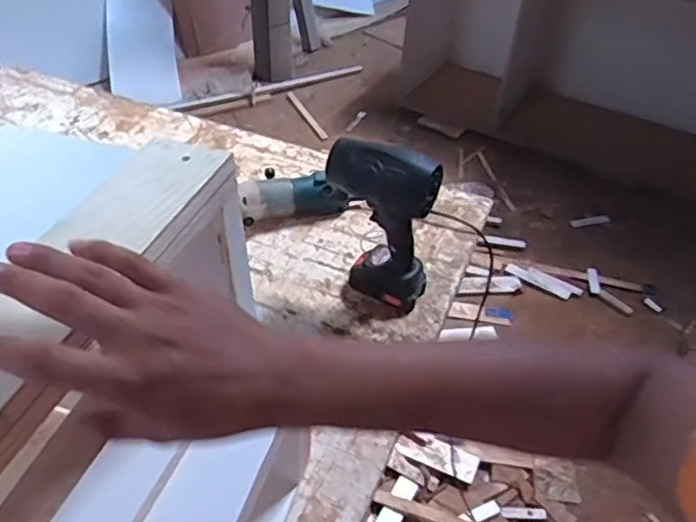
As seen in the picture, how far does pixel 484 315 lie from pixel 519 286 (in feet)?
0.574

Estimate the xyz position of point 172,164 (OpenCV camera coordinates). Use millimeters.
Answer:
(-138, -76, 477)

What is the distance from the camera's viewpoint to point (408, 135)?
110.30 inches

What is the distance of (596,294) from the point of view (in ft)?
7.130

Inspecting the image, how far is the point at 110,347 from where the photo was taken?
1.069 ft

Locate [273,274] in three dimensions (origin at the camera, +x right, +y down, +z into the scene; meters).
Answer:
(-0.125, 0.022, 1.022)

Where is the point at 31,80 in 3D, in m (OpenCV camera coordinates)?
(-0.742, -0.424, 1.423)

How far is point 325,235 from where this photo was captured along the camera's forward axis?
1.099 meters

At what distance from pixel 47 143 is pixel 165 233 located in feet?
0.626

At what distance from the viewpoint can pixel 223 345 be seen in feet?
1.124

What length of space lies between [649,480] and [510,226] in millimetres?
2052

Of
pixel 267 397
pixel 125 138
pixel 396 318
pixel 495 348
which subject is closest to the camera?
pixel 267 397

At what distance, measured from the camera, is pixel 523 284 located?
2139 millimetres

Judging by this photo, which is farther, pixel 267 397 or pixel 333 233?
pixel 333 233

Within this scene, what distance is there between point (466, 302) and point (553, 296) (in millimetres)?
299

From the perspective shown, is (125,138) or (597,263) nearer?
(125,138)

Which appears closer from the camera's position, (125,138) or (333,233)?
(333,233)

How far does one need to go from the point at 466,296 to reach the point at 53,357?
6.277 ft

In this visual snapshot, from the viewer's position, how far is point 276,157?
1.260 meters

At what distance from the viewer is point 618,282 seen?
7.193 feet

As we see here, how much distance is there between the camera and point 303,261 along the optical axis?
1.046 m

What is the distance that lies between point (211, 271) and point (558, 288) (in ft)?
6.083

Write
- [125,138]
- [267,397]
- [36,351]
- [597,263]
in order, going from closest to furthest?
[36,351]
[267,397]
[125,138]
[597,263]
